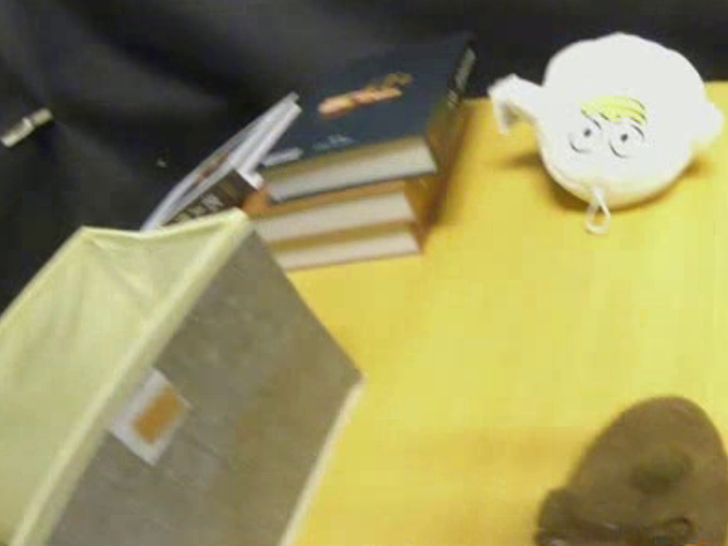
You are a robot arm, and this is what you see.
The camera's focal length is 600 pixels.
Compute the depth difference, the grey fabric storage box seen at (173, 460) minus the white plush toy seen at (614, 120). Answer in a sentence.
My estimate is -5.8 in.
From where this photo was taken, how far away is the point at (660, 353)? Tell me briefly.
Depth: 13.6 in.
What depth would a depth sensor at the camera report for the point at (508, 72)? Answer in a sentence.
The camera is 30.9 in from the point at (508, 72).
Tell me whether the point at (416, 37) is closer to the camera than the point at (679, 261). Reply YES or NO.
NO.
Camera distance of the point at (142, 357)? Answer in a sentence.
The camera is 10.9 in from the point at (142, 357).
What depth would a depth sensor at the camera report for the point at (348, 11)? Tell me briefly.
About 31.7 in.
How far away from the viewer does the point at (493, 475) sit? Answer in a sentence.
The point at (493, 475) sits about 12.9 in away.
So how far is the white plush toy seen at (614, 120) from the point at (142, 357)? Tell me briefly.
~15.1 in
